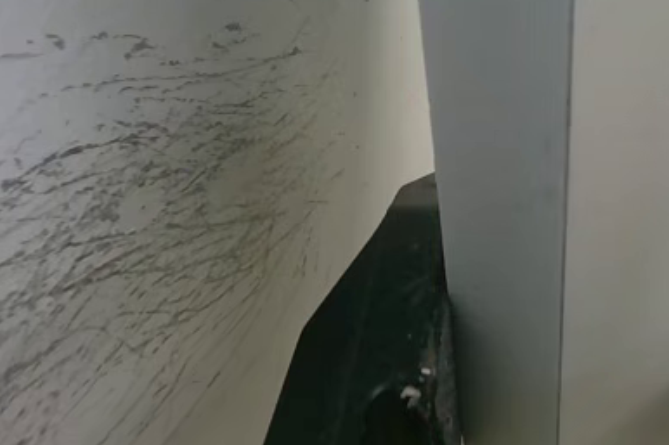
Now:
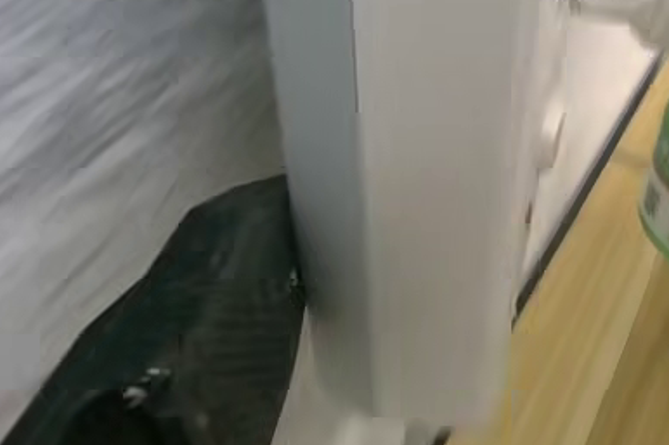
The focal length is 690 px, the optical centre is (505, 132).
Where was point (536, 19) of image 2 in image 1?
moved
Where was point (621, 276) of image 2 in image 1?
hidden
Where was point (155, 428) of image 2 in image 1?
on the gripper
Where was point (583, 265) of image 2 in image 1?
hidden
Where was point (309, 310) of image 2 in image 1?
on the gripper
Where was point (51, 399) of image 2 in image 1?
on the gripper
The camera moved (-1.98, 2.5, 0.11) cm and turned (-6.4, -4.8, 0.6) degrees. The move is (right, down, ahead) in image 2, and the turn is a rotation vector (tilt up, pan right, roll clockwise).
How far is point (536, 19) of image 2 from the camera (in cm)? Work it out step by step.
Same point in image 1: it moved, so can't triangulate
Depth: about 7.4 cm
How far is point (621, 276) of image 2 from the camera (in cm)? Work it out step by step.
Same point in image 1: hidden, so can't triangulate
Depth: about 36.1 cm
